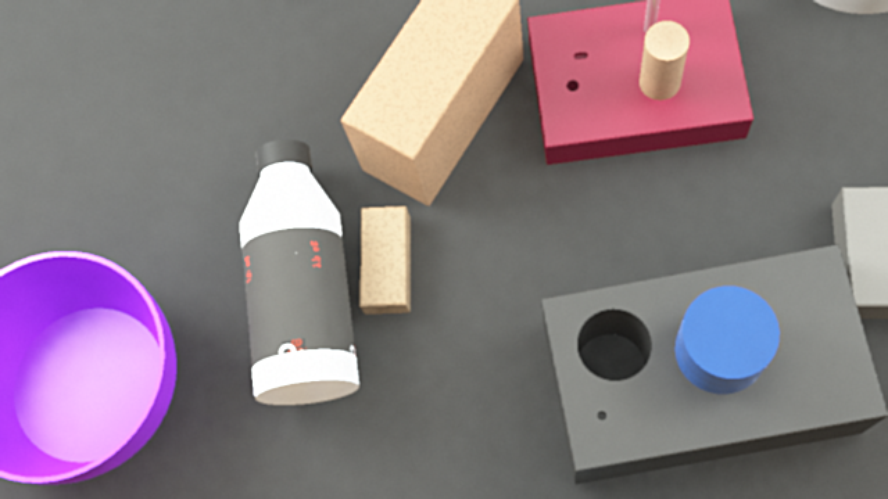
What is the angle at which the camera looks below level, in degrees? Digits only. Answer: 71
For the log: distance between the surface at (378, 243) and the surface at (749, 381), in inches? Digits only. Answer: 8
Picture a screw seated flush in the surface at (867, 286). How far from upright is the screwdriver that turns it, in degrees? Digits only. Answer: 0
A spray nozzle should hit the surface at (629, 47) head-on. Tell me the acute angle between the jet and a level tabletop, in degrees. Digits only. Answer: 90
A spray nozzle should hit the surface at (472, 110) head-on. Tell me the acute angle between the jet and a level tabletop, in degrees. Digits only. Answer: 0
